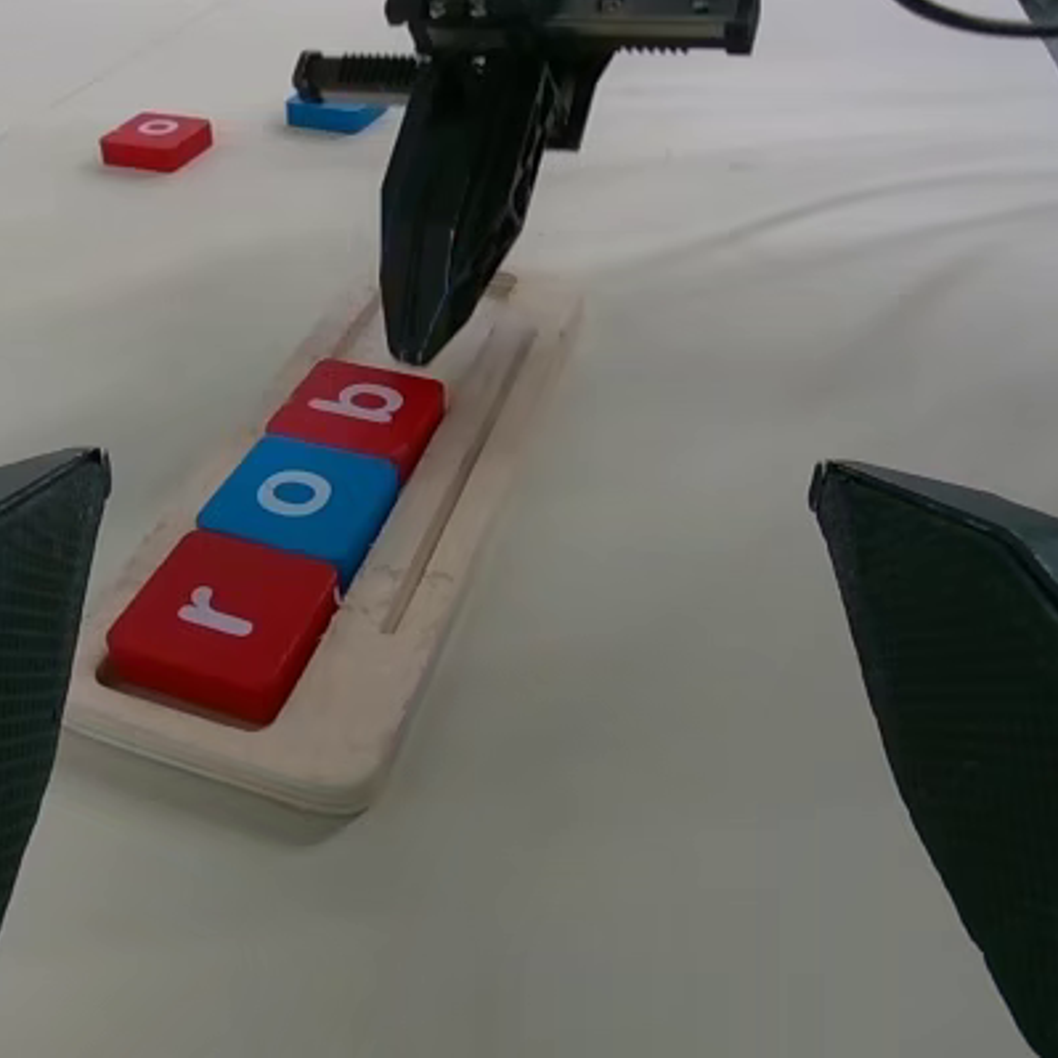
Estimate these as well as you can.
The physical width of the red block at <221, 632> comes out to 33 mm.
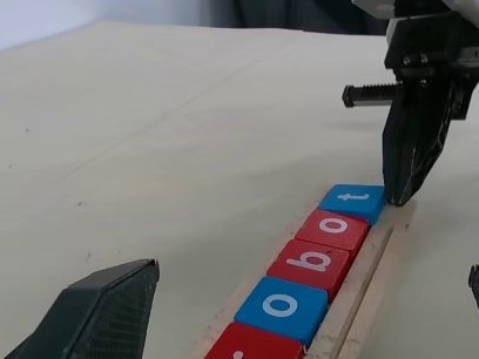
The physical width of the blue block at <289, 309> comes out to 32 mm.
